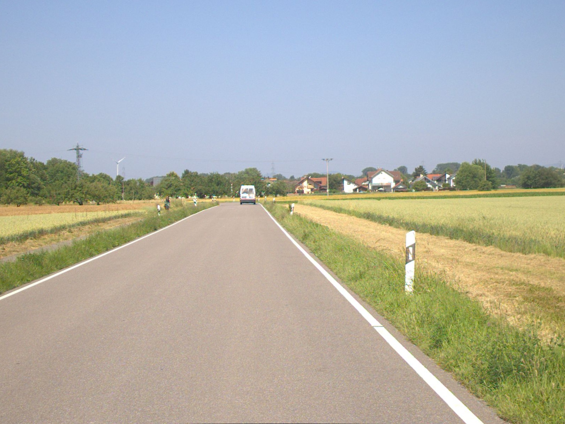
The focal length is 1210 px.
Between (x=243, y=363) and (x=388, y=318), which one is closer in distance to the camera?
(x=243, y=363)

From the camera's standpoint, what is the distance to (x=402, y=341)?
1272cm

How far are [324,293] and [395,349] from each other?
21.8ft

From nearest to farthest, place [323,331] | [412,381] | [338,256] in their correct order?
[412,381], [323,331], [338,256]

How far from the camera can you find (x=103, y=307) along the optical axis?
1689 centimetres

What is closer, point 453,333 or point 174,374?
point 174,374

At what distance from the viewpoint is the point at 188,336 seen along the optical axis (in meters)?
12.9

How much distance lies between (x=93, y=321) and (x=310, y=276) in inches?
321

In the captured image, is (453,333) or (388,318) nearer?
(453,333)

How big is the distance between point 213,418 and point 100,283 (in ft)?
45.6

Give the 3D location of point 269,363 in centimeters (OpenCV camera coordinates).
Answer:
(-12, 135, 1088)

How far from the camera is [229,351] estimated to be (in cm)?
1178

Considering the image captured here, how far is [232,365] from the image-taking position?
10.9m

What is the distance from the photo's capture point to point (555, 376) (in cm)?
884

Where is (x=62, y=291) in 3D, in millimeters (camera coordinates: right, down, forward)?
(-3729, 1341, 20512)

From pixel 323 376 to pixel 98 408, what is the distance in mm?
2302

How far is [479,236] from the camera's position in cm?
4528

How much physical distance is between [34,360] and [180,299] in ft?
19.8

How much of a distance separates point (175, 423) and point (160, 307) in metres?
8.46

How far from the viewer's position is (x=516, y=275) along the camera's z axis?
28.7m

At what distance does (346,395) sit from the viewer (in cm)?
921

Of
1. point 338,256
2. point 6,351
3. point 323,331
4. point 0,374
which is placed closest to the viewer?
point 0,374

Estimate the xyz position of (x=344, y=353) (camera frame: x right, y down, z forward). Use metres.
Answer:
(0.60, 1.36, 11.66)
